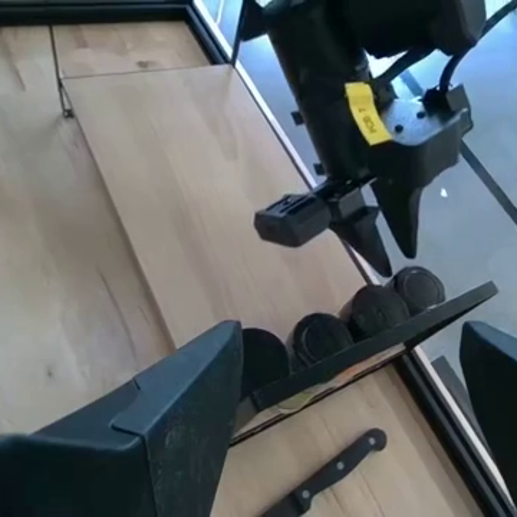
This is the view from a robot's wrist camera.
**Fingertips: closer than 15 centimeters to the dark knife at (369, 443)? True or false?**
false

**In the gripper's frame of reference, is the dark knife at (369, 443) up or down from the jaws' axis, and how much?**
down: 25.0 centimeters

